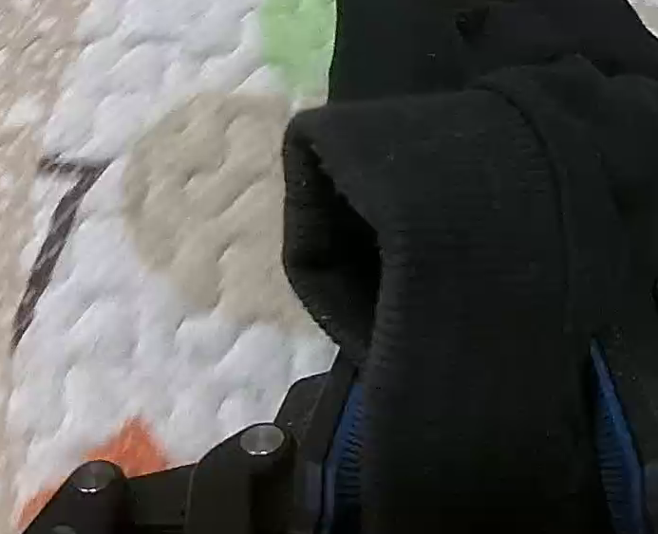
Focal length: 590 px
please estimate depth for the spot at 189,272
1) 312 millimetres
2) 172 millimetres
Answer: 2
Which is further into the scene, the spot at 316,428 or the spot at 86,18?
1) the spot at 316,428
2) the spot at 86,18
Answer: 2
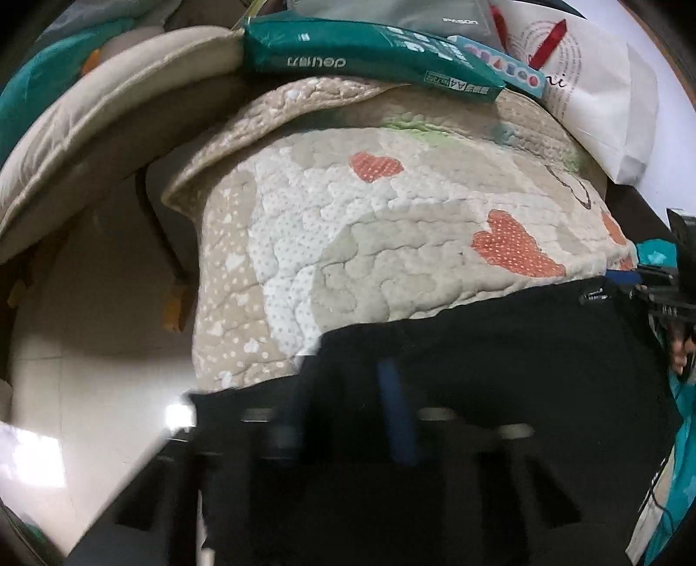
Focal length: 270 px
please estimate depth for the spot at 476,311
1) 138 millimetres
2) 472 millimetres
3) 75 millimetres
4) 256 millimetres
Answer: 1
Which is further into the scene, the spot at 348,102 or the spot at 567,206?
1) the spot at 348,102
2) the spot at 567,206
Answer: 2
